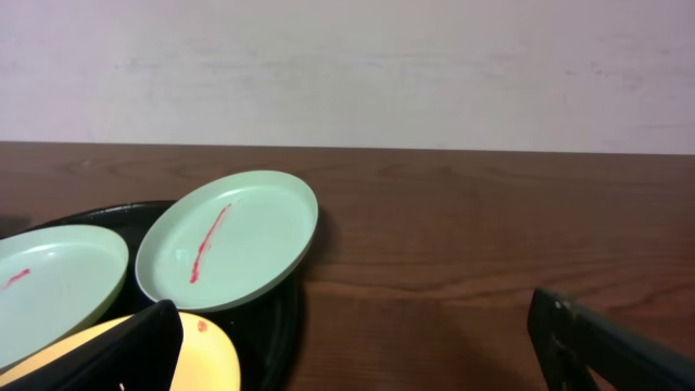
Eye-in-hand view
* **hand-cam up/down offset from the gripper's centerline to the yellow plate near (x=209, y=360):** down 141 millimeters
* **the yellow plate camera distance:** 250 millimeters
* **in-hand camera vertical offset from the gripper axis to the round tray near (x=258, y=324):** down 150 millimeters
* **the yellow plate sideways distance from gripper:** left 97 millimeters
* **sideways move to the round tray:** left 72 millimeters
